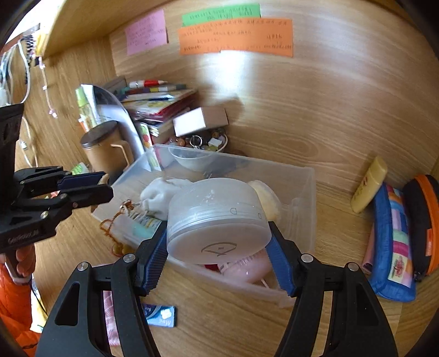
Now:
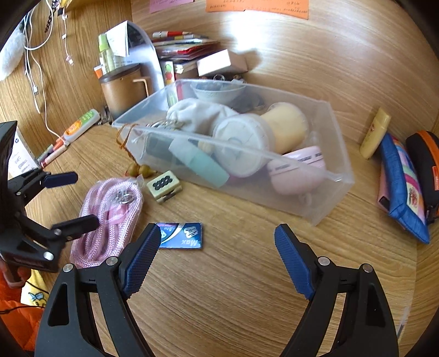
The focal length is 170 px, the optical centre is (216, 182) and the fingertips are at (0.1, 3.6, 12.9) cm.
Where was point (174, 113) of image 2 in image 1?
[145, 201]
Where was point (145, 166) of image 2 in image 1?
[127, 246]
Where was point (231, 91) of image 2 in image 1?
[207, 157]
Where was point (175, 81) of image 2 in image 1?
[152, 144]
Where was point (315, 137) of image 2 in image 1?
[296, 207]
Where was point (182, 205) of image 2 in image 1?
[161, 287]
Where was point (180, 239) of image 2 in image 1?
[158, 318]
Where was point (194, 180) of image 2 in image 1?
[171, 266]
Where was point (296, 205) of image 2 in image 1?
[263, 291]
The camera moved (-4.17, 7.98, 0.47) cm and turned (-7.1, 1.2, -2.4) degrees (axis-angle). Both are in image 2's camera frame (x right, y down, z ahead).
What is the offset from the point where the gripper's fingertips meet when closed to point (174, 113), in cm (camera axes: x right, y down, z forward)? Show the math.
Same point in image 1: (145, 201)
Lens distortion: too large to triangulate
Depth by eye ≈ 19.4 cm
Right of the camera ≈ -5.2 cm
Down from the camera ≈ -8.6 cm
From the fingertips = (right, down, depth) - fingertips = (-5.2, -8.6, 19.4) - (0.1, 3.6, 12.9) = (-5.3, -12.2, 6.5) cm
Between the fingers? no
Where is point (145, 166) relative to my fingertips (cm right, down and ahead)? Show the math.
Same point in image 1: (127, 246)
Lens distortion: too large to triangulate
Depth by eye ≈ 20.4 cm
Right of the camera ≈ -9.1 cm
Down from the camera ≈ -2.1 cm
From the fingertips = (right, down, depth) - fingertips = (-9.1, -2.1, 20.4) - (0.1, 3.6, 12.9) = (-9.2, -5.7, 7.5) cm
Between the fingers? no
